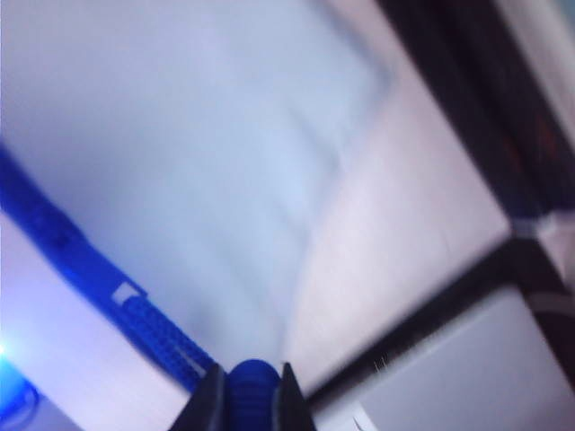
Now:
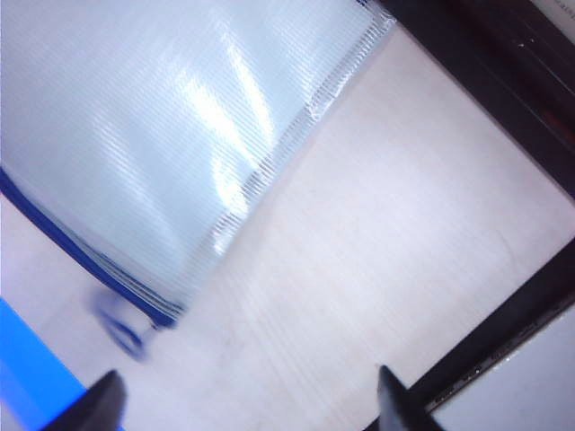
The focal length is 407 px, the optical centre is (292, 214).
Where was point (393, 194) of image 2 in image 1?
[360, 185]
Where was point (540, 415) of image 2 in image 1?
[455, 384]
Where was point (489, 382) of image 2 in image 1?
[421, 357]
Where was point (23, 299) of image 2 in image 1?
out of view
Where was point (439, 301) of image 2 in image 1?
[385, 285]
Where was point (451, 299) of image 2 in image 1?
[395, 284]
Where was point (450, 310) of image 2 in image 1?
[393, 293]
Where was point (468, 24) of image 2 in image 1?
[458, 40]
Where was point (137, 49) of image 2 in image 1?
out of view
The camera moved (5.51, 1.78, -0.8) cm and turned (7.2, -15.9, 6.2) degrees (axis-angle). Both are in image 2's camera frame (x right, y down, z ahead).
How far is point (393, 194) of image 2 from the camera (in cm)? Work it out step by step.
In image 1: (360, 185)
Lens distortion: small
Without the rotation = (360, 185) rotated by (-7.2, 15.9, -6.2) degrees = (484, 222)
Disparity in x = 484 - 393 = 91 px
Pixels from centre = 484 - 292 = 192 px
Depth = (focal length × move right - pixels from centre × move ahead) / disparity = (407 × 5.51 - 192 × (-0.8)) / 91 = (2242.57 - (-153.6)) / 91 = 2396.17 / 91 = 26.3 cm
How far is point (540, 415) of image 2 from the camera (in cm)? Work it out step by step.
In image 1: (455, 384)
Lens distortion: small
Without the rotation = (455, 384) rotated by (-7.2, 15.9, -6.2) degrees = (653, 457)
Disparity in x = 653 - 540 = 113 px
Pixels from centre = 653 - 292 = 361 px
Depth = (focal length × move right - pixels from centre × move ahead) / disparity = (407 × 5.51 - 361 × (-0.8)) / 113 = (2242.57 - (-288.8)) / 113 = 2531.37 / 113 = 22.4 cm
